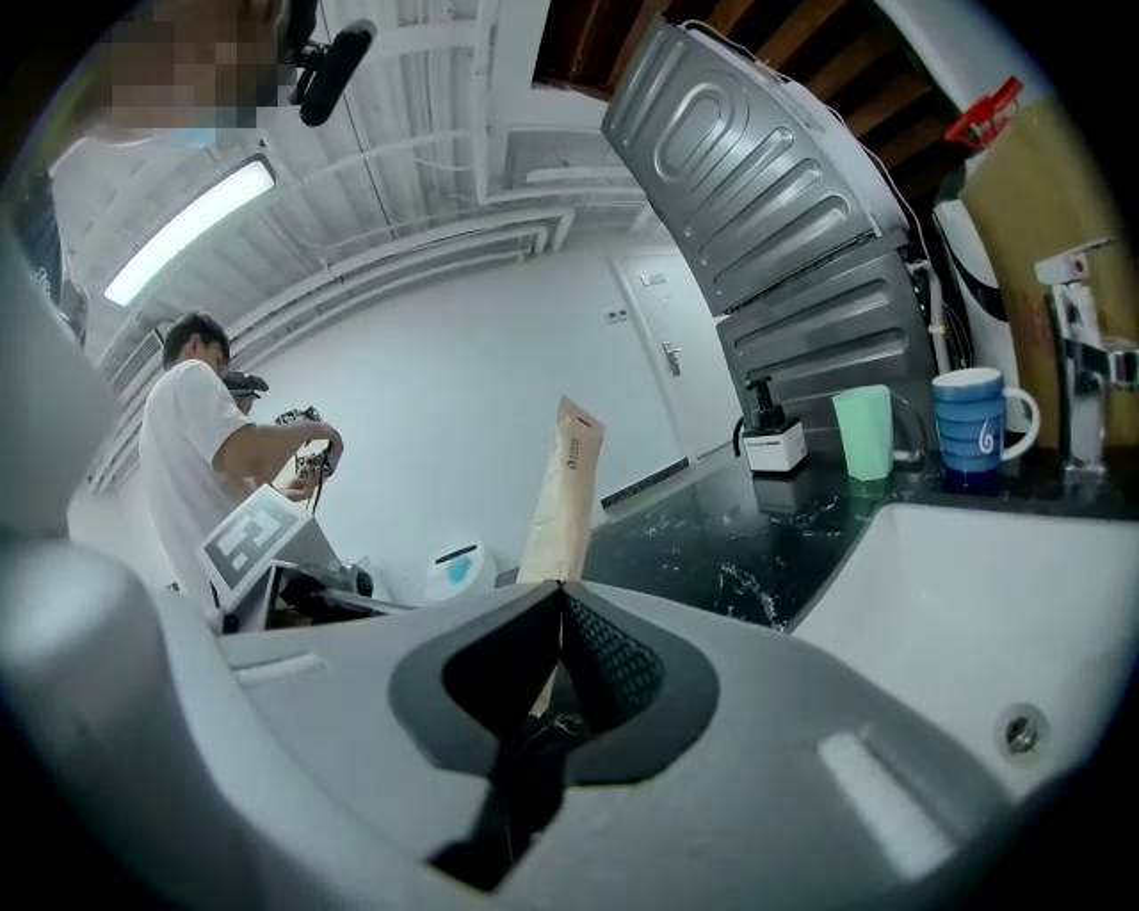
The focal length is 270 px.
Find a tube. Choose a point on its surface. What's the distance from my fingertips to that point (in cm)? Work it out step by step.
Where the fingertips would meet: at (550, 575), depth ≈ 10.7 cm
Tube: at (557, 491), depth ≈ 16.0 cm
Forward = object depth - fingertip depth = 16.0 - 10.7 = 5.3 cm
Right of the fingertips ≈ 0.1 cm
Down from the fingertips ≈ -2.7 cm
Distance = √(forward² + right² + down²) = √(5.3² + 0.1² + (-2.7)²) = 5.9 cm
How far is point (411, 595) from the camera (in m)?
1.734
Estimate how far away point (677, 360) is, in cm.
226.8
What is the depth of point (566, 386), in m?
2.037
